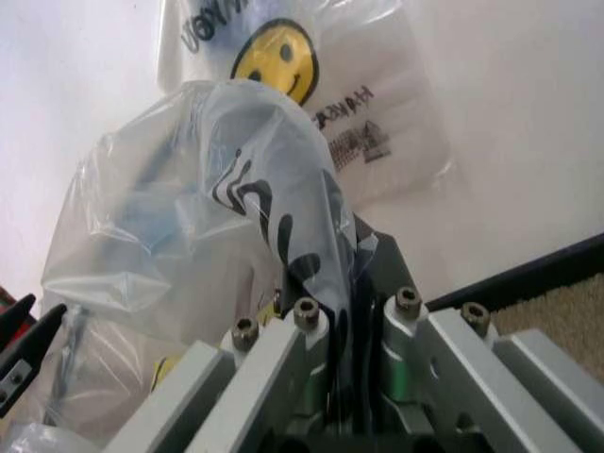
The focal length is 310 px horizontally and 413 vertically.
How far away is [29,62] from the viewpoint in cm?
44.4

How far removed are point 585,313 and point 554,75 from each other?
0.798 ft

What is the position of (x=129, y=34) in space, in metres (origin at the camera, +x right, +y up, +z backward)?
(-0.222, 0.191, -0.399)

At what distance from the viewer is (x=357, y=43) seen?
330mm

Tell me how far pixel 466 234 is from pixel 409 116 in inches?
6.71

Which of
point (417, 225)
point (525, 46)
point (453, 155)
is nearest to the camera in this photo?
point (525, 46)

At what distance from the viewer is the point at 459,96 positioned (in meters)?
0.359

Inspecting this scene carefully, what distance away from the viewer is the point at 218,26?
1.205 ft

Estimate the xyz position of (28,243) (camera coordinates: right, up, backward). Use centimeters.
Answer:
(-55.3, -2.4, -62.1)

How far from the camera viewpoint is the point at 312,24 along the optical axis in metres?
0.332

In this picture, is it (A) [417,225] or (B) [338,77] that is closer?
(B) [338,77]

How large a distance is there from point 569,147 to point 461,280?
186mm

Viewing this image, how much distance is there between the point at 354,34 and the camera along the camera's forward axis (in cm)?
32.6

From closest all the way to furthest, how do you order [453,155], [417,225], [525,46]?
[525,46] < [453,155] < [417,225]

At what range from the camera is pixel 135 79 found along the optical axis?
42.5 cm

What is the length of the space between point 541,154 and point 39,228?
0.840m

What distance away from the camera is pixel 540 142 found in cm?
36.5

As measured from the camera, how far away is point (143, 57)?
1.341 feet

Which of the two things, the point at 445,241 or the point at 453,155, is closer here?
the point at 453,155

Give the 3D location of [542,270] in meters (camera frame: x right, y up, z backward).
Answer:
(0.347, -0.045, -0.433)

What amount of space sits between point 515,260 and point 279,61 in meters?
0.390

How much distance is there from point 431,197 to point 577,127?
0.541ft

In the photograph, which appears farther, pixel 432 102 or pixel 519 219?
pixel 519 219
